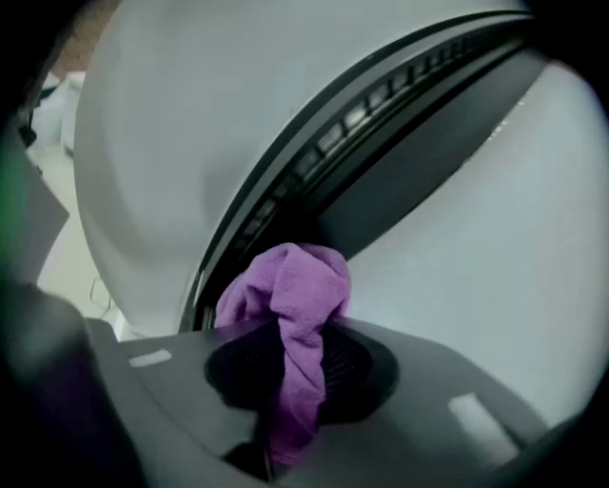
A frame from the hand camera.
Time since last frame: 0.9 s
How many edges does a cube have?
12 edges
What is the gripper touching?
It appears to be touching a soft purple cloth.
Find the depth of the spot at pixel column 404, row 148. Use inches.
2.6 inches
How far does the spot at pixel column 361, row 204 lie from the point of view of this shot (inches)?
3.3 inches
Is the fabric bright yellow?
No, the fabric is purple.
How far away from the viewer does the purple cloth @ column 289, row 286 sit (inches)?
3.3 inches
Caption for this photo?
A purple cloth hangs in front of a large, pale, curved surface with a dark ridged band.
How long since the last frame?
It has been 0.9 s since the last frame.
Depth reading at the spot at pixel column 423, row 138 (inches)?
2.4 inches
